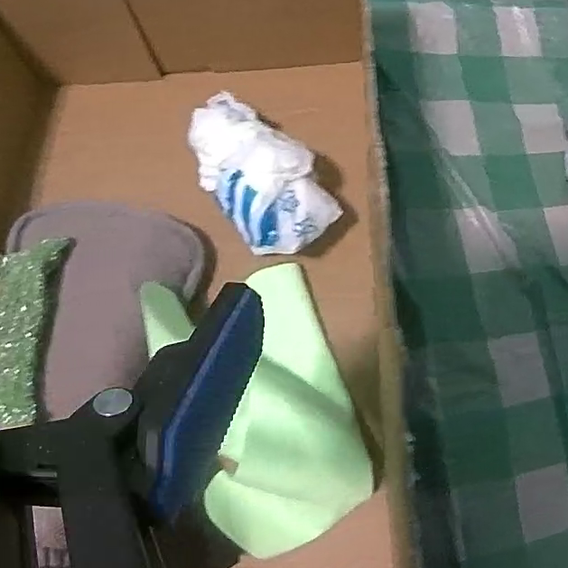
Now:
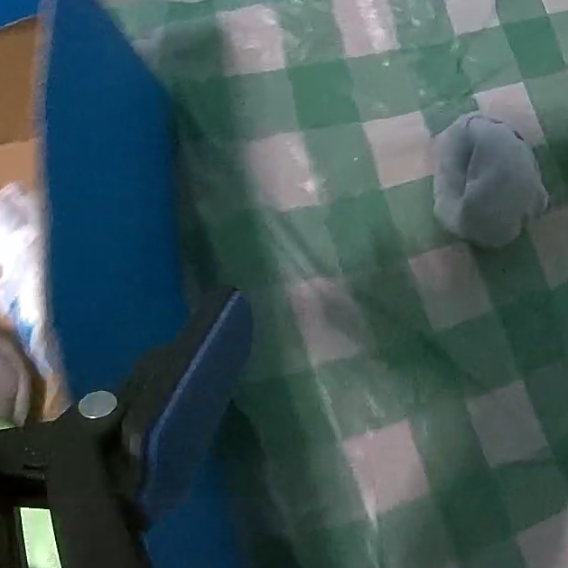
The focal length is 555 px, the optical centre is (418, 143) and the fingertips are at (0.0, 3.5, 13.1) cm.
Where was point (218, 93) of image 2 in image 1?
[406, 62]
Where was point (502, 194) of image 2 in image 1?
out of view
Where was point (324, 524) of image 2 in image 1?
[466, 409]
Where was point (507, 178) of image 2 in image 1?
out of view
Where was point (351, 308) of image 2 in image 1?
[502, 236]
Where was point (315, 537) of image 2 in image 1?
[457, 420]
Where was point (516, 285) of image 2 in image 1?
out of view
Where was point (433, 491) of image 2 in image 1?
[553, 394]
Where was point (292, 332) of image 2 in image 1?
[457, 246]
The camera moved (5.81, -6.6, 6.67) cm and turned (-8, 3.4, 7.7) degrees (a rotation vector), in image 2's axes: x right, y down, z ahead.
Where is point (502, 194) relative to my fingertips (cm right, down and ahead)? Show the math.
Same point in image 1: out of view, so can't triangulate
Depth ≈ 21.9 cm
Right of the camera = (x − centre x) × depth ÷ focal length = (502 − 418) × 21.9 ÷ 555 = 3.3 cm
Down from the camera = (y − centre y) × depth ÷ focal length = (194 − 143) × 21.9 ÷ 555 = 2.0 cm
Offset = (right, down, depth) − fingertips = (3.3, 2.0, 21.9) − (0.0, 3.5, 13.1) = (3.3, -1.5, 8.8) cm
Between the fingers? no
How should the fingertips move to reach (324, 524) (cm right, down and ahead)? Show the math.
Same point in image 1: (466, 409)
Lens distortion: too large to triangulate
Depth ≈ 17.9 cm
Right of the camera ≈ -3.7 cm
Down from the camera ≈ 15.0 cm
Offset = (right, down, depth) − fingertips = (-3.7, 15.0, 17.9) − (0.0, 3.5, 13.1) = (-3.7, 11.5, 4.8) cm
Between the fingers? no
